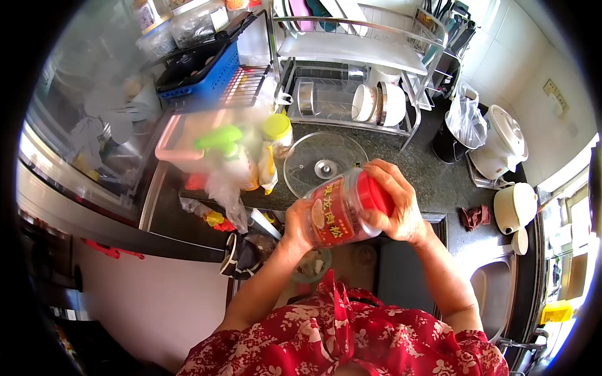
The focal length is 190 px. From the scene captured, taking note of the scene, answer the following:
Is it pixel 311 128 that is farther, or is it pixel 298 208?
pixel 311 128

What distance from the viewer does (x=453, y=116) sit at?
0.437 metres

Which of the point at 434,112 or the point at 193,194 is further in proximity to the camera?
the point at 434,112

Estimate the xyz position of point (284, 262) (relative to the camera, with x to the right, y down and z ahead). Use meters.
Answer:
(-0.047, 0.130, 0.324)

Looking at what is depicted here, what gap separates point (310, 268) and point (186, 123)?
35.27 inches

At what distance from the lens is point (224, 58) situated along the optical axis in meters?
0.381

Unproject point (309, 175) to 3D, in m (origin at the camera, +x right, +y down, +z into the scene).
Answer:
(-0.002, -0.040, 0.545)

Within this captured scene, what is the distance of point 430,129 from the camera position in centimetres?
61.1

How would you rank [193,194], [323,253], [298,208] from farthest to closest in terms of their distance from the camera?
[323,253], [193,194], [298,208]

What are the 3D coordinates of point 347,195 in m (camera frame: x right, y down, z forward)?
(0.054, 0.008, 0.282)

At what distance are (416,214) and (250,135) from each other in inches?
16.54

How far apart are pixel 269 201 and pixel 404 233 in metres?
0.361

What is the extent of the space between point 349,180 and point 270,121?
271mm

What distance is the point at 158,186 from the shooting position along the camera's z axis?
44.8 centimetres

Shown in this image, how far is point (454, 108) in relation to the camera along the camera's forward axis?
0.423 m

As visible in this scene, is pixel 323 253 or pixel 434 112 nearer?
pixel 434 112

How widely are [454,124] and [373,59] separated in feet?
1.061

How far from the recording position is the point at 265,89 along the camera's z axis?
1.531 ft

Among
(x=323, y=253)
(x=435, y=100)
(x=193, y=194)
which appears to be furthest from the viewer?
(x=323, y=253)

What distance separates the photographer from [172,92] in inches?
13.17

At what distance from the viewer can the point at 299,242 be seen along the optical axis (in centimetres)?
34.9

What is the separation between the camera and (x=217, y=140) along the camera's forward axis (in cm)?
34.6

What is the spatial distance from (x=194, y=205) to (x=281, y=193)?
389mm
